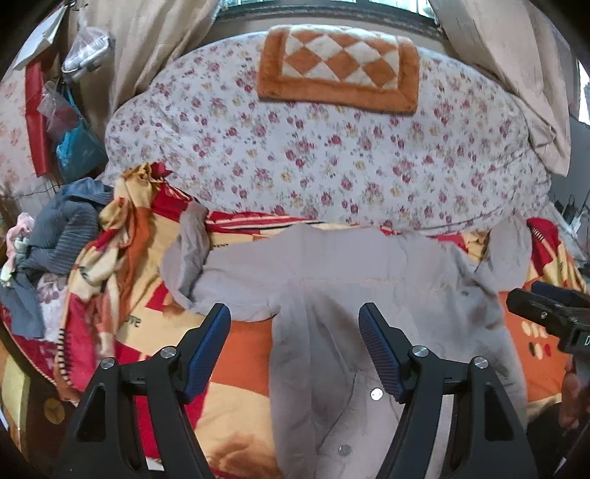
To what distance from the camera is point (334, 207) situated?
511mm

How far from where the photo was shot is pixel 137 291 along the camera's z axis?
1.169 feet

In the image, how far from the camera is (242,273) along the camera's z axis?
0.376 meters

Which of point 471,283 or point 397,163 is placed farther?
point 397,163

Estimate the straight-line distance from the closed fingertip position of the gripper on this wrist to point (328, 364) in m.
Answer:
0.175

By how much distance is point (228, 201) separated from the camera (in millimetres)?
526

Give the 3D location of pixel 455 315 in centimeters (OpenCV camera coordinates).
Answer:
(25.7, 11.0, 28.5)

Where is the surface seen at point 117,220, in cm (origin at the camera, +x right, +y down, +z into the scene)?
(-35.9, -5.3, 35.6)

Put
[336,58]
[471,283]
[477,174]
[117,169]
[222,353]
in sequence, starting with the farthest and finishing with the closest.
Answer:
[117,169] → [477,174] → [336,58] → [471,283] → [222,353]

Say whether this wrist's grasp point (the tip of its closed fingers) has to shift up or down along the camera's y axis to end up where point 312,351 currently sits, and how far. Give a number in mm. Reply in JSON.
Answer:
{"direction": "down", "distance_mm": 99}

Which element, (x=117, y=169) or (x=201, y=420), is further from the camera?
(x=117, y=169)

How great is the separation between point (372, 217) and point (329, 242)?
0.536ft

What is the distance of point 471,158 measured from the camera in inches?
18.54

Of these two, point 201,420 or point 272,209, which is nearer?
point 201,420

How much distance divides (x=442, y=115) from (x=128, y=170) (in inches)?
31.74

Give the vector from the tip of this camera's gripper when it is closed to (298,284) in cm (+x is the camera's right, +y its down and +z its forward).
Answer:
(0.6, 2.3, 21.7)

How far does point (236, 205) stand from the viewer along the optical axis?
527mm

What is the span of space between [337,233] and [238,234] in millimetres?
219

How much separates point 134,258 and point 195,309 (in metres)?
0.204

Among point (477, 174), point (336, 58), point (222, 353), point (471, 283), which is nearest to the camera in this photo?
point (222, 353)

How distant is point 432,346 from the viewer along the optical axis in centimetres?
25.6

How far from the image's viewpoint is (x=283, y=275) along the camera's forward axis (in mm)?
366

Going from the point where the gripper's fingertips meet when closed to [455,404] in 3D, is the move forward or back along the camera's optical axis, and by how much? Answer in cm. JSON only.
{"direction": "back", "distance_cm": 7.6}

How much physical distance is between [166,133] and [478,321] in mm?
840

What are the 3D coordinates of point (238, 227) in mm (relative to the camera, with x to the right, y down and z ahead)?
(-130, -44, 509)

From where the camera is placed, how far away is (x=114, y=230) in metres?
0.347

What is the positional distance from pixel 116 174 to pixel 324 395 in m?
0.832
